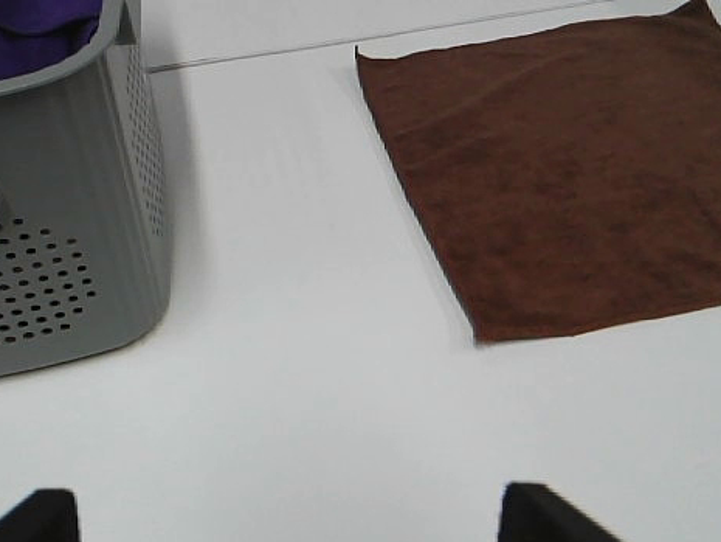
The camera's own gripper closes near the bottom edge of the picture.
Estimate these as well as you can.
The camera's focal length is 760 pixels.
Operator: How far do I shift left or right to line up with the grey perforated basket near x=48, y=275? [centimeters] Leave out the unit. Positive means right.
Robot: -12.2
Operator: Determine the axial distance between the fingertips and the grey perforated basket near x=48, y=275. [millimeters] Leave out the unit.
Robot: 293
